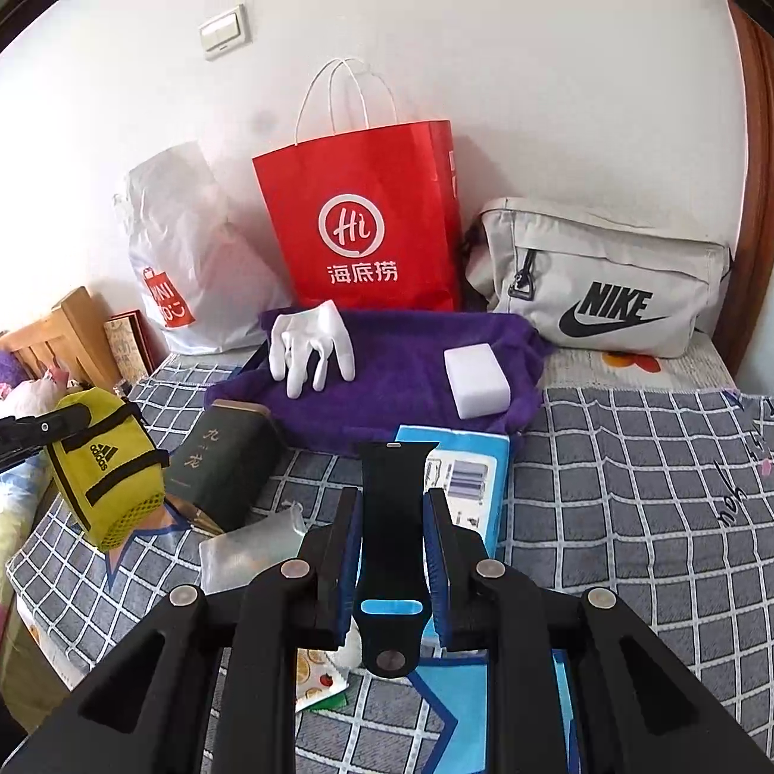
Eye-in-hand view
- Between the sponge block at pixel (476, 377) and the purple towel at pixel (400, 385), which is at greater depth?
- the purple towel
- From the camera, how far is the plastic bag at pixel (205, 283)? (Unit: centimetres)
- approximately 42.1 cm
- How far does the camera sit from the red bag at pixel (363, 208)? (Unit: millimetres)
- approximately 386 mm
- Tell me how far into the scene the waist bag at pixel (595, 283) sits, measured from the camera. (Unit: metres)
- approximately 0.358 m
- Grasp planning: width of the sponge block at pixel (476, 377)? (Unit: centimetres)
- approximately 5.3 cm
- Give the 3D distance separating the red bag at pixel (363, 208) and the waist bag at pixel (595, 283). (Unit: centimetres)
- approximately 28.3 cm
